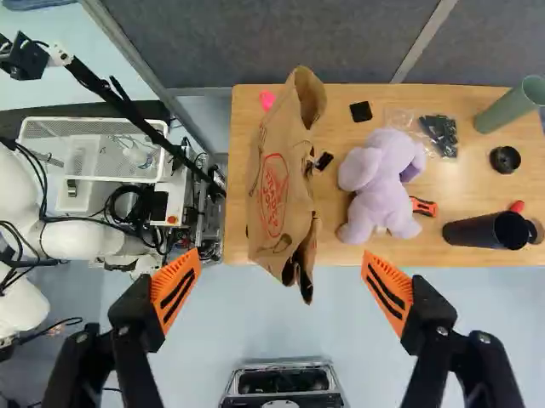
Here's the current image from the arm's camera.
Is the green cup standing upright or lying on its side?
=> Lying on its side
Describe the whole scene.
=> A wooden table holds several items, including a paper bag, a soft toy, cups and some small objects. Two black grippers with orange fingertips reach in from the bottom of the view. On the left there is white and black equipment with many cables, and a grey panel stands behind the table.
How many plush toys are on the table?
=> One
What's the distance between the plush lavender toy @ <384, 182> and the creased brown paper bag @ <278, 170>? Answer in a sentence.
=> Between the plush lavender toy @ <384, 182> and the creased brown paper bag @ <278, 170>, the distance is 27.0 cm.
Of the two, the smooth wooden table @ <465, 182> and the creased brown paper bag @ <278, 170>, which is closest to the camera? Answer in a sentence.
=> Between the smooth wooden table @ <465, 182> and the creased brown paper bag @ <278, 170>, the one more in the foreground is the creased brown paper bag.
